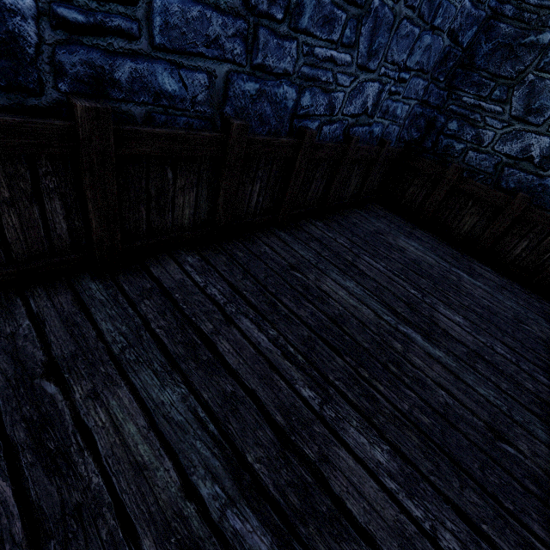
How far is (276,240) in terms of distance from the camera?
314 centimetres

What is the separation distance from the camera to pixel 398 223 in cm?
476

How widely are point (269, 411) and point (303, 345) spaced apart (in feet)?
1.92

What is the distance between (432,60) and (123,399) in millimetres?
5200

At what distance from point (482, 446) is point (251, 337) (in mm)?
1705

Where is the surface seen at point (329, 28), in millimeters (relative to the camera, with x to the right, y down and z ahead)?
(457, -2060, 2301)

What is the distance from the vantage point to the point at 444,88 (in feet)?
14.0

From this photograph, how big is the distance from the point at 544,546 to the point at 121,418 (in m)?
2.31

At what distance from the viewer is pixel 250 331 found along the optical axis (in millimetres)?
2020

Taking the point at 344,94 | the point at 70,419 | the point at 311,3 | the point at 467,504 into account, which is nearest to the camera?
the point at 70,419

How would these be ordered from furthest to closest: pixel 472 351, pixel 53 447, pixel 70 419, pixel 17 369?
pixel 472 351 > pixel 17 369 > pixel 70 419 > pixel 53 447

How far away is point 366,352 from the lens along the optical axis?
2.18 m

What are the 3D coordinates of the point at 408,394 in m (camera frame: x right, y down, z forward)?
(0.96, 0.86, 1.98)

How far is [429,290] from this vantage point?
3.24m

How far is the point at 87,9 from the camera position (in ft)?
4.25

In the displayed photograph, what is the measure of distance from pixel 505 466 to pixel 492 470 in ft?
0.43

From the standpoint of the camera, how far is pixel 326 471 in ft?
4.74

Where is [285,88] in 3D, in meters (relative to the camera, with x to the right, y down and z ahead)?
(0.09, -1.60, 2.36)

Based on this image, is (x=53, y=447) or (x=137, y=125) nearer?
(x=53, y=447)

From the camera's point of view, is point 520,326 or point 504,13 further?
point 504,13

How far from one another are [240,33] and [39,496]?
2689 mm

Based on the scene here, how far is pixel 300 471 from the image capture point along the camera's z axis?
1.41 metres

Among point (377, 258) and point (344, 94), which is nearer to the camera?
point (344, 94)
